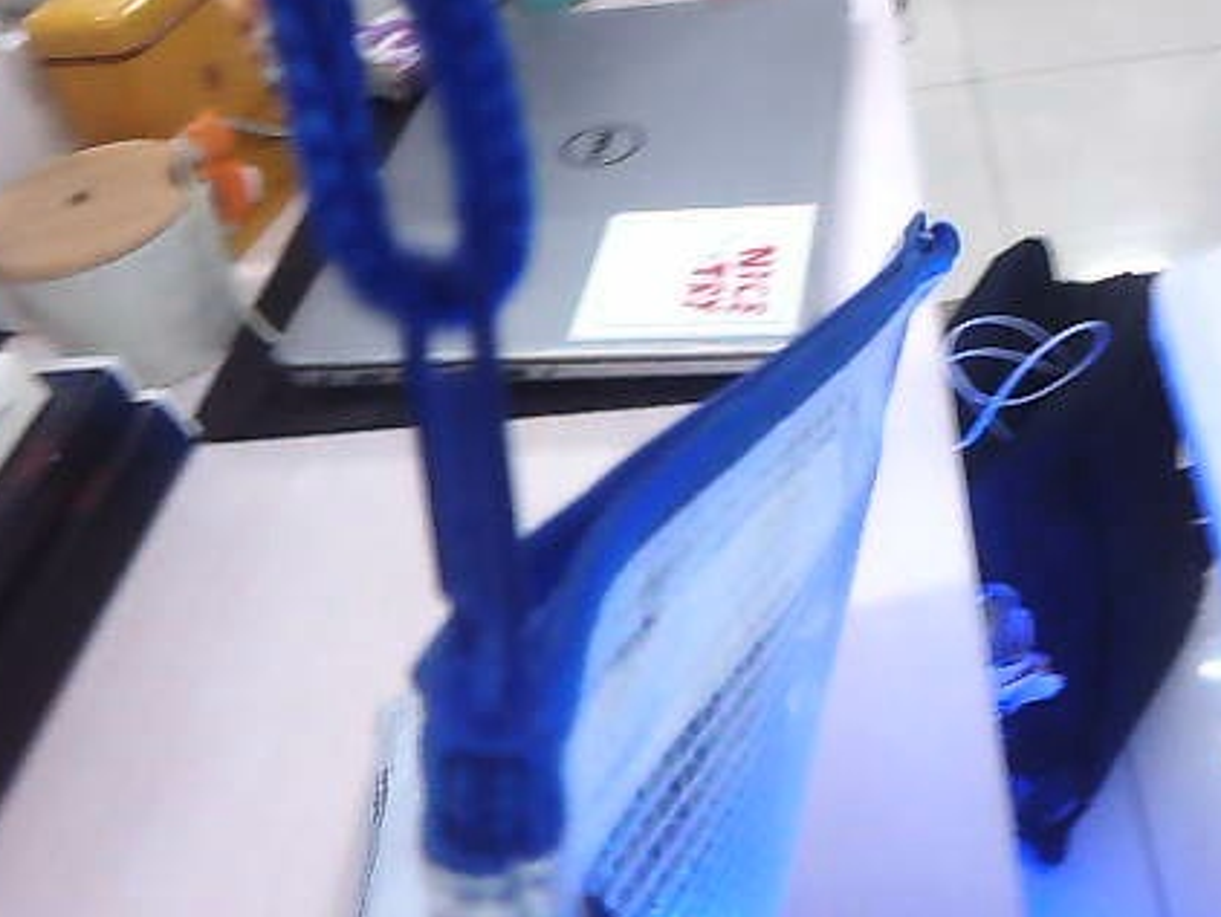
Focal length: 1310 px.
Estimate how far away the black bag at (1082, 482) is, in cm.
114.4
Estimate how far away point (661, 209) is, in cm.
58.1
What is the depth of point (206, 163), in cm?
57.8
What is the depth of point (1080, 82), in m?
2.33
